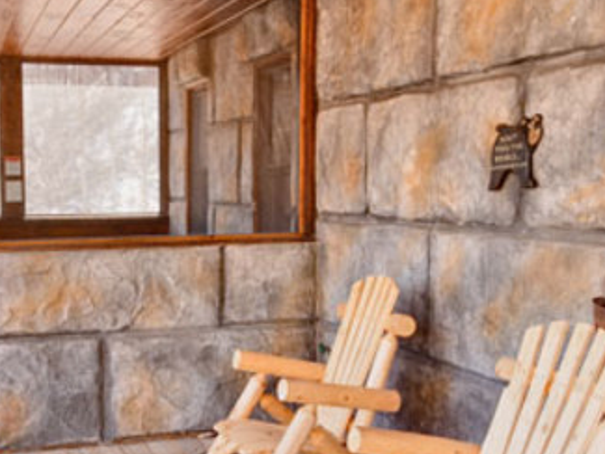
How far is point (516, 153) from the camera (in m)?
2.562
